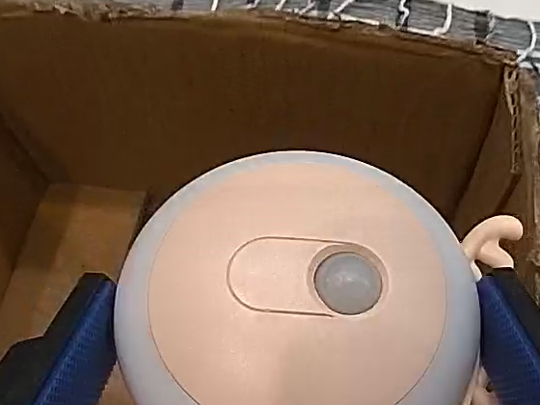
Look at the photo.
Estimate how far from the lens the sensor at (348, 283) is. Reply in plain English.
Somewhere near 9.7 centimeters.

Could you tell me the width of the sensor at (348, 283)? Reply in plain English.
I'd put it at 1.2 centimeters.

